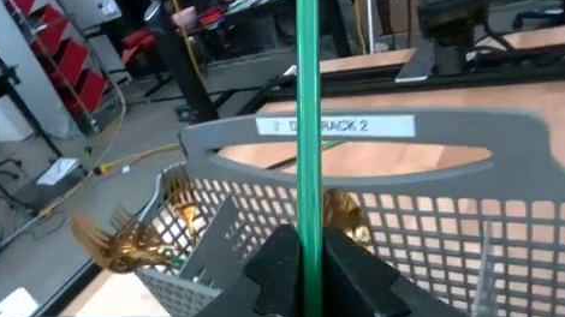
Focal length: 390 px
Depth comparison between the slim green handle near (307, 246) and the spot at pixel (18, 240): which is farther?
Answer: The spot at pixel (18, 240)
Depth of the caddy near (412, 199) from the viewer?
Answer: Approx. 9 inches
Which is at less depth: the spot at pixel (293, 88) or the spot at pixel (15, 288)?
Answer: The spot at pixel (293, 88)
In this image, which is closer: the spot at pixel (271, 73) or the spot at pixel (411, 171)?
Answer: The spot at pixel (411, 171)
